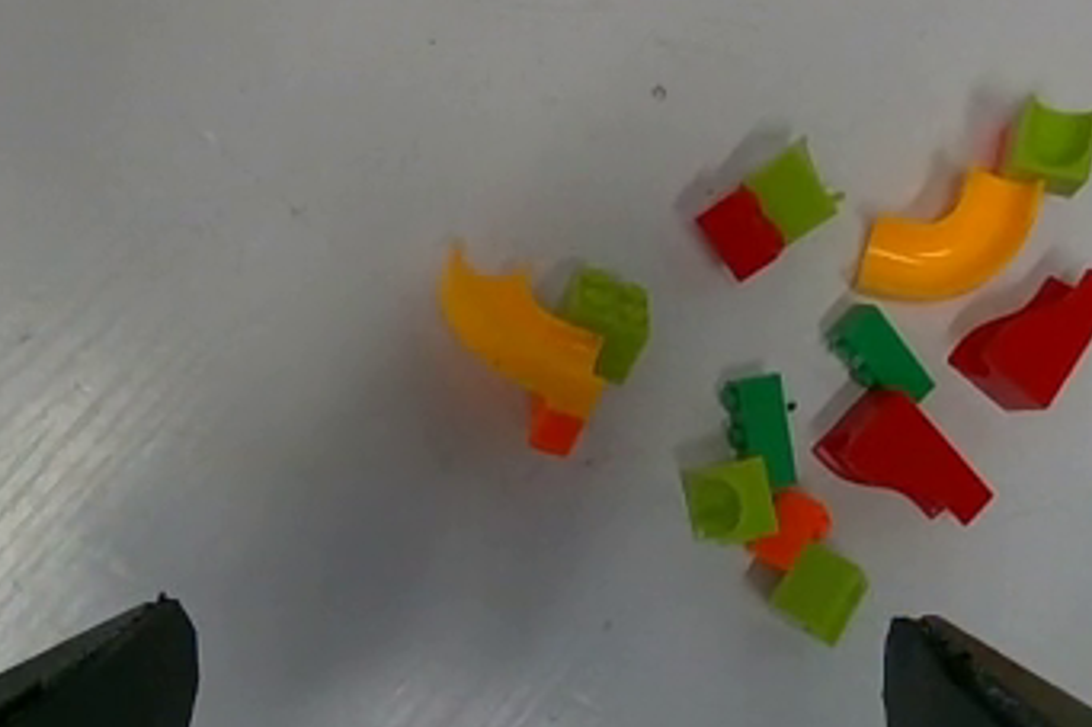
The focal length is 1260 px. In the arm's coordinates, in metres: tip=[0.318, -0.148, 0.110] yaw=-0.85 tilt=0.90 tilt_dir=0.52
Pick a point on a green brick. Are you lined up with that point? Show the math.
Green brick: at (600, 302)
Spot straight below the gripper: (434, 571)
Gap right in the picture ~ 0.029 m
Gap up in the picture ~ 0.051 m
Picture right, in the arm's axes = (cos(yaw), sin(yaw)) = (cos(-0.85), sin(-0.85)) = (0.660, -0.751)
Picture up, in the arm's axes = (-sin(yaw), cos(yaw)) = (0.751, 0.660)
Move = gap right * picture right + gap up * picture up = 0.029 * (0.660, -0.751) + 0.051 * (0.751, 0.660) = (0.057, 0.012) m
Goal = tip + move = (0.318, -0.148) + (0.057, 0.012) = (0.375, -0.136) m
Length of the move = sqrt(0.057**2 + 0.012**2) = 0.058 m
Lined up (within 0.02 m)? 0.058 >= 0.02, so no
